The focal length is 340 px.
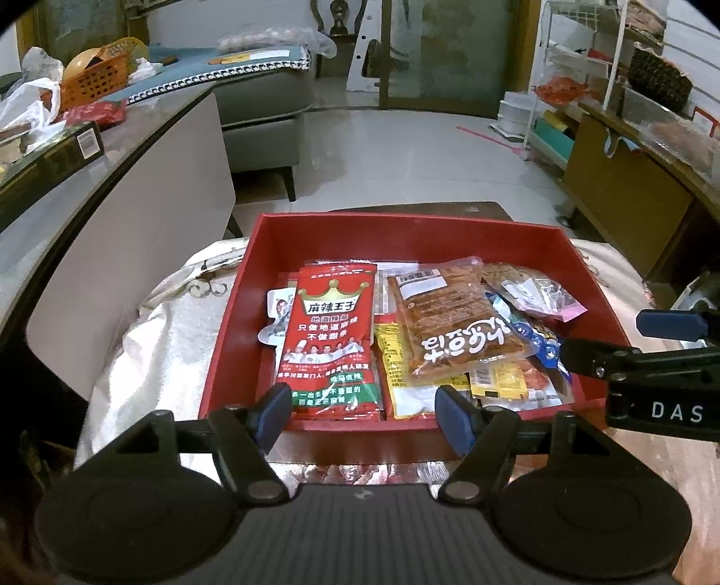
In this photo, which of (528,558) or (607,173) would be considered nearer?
(528,558)

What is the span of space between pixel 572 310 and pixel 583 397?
7.7 centimetres

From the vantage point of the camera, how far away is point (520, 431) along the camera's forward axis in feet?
0.283

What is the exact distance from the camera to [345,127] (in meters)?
1.359

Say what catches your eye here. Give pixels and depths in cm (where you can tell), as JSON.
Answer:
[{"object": "grey counter", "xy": [67, 189]}, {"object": "wooden cabinet", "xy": [630, 189], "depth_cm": 55.0}, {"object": "crown", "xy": [335, 292], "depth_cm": 23.9}, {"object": "sofa", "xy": [265, 103], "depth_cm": 64.3}, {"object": "pink-edged packet", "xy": [535, 292], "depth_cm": 25.1}, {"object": "red box", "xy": [405, 233], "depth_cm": 29.1}]

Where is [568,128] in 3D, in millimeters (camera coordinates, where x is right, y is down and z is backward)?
(722, -650, -887)

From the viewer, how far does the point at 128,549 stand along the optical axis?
3.5 cm

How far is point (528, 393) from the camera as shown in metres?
0.210

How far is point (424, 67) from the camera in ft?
4.744

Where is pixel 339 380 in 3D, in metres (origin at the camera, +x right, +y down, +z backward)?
(-0.013, 0.037, -0.184)

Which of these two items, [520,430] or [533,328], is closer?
[520,430]

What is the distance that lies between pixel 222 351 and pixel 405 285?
15.3 centimetres

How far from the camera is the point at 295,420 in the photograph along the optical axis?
15.9 centimetres

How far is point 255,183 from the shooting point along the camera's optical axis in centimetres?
97.0

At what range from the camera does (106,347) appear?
0.254 metres

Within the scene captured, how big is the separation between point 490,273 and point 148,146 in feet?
1.353

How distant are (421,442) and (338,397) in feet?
0.171

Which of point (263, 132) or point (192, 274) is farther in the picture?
point (263, 132)
